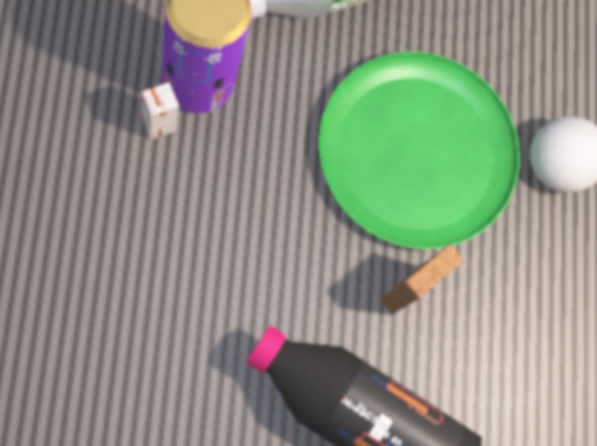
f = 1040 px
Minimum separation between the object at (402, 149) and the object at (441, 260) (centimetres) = 1.0
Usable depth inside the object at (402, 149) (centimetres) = 1.2
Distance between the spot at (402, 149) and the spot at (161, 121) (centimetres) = 18.1
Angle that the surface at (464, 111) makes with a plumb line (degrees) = 89
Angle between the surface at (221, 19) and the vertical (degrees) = 90
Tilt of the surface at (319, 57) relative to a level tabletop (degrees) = 0
